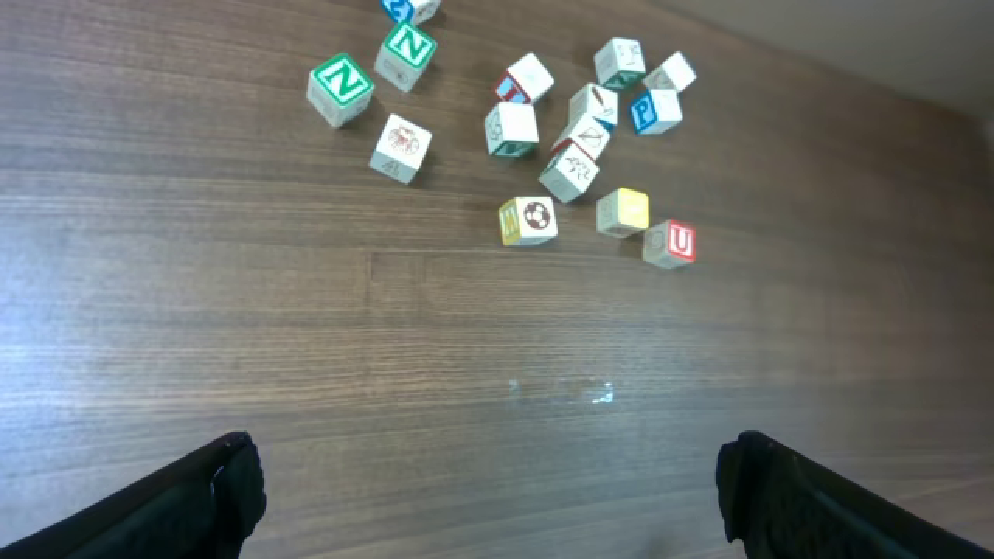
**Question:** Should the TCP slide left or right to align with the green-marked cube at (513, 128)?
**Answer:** right

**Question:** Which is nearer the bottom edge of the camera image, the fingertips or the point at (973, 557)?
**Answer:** the point at (973, 557)

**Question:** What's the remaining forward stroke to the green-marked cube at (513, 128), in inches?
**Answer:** 12.2

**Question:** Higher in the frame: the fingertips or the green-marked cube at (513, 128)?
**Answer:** the green-marked cube at (513, 128)

